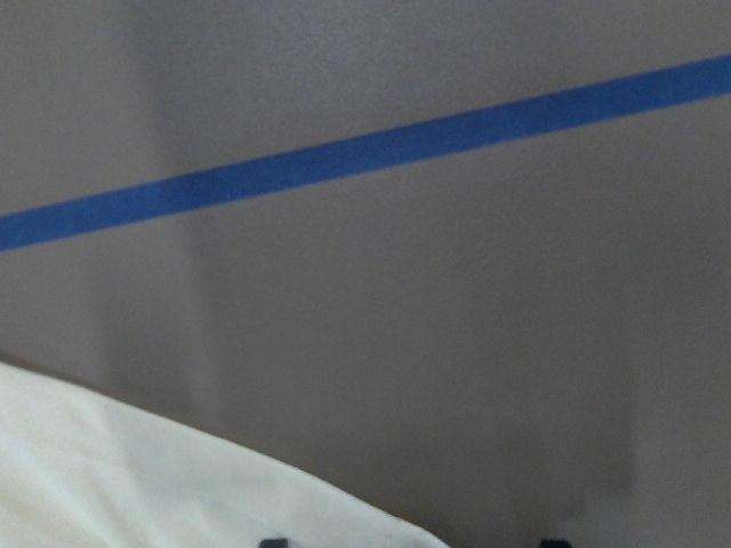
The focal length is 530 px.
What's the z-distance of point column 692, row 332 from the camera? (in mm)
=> 144
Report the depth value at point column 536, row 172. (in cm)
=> 14.4
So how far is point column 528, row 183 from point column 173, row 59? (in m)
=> 0.104
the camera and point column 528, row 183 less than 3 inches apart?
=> No
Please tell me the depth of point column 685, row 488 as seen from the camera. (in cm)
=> 14.7
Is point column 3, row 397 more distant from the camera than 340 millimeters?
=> No
